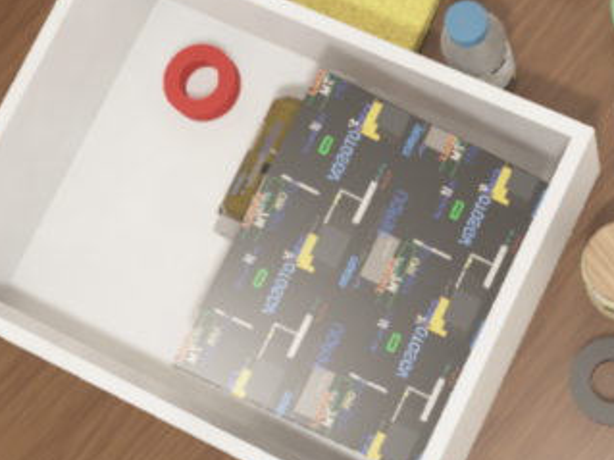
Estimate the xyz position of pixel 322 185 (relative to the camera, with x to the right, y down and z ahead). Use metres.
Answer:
(0.010, -0.029, 0.884)

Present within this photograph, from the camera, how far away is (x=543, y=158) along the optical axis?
1.023 m

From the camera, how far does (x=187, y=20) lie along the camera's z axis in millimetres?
1121

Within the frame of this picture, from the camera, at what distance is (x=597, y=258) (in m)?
0.911

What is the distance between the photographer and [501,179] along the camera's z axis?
89.1 cm

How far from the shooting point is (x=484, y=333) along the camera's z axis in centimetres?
89.6

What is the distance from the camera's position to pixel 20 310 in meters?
1.107

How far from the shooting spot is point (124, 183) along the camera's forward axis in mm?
1107

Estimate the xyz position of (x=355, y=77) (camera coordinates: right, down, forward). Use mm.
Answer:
(38, -120, 1072)

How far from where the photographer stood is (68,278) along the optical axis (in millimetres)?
1103

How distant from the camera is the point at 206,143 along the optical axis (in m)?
1.096
